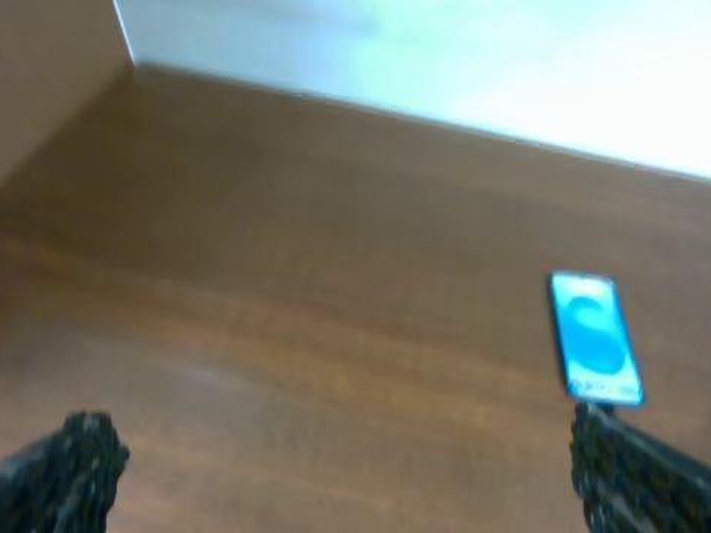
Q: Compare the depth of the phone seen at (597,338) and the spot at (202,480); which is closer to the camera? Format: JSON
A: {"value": "spot at (202,480)"}
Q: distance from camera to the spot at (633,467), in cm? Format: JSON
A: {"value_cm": 7.7}
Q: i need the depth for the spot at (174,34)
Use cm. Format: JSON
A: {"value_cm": 77.2}
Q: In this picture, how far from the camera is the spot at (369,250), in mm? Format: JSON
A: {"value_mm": 583}
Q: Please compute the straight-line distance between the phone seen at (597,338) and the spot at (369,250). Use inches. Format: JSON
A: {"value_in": 10.7}
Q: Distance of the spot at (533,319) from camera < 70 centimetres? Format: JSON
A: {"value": true}
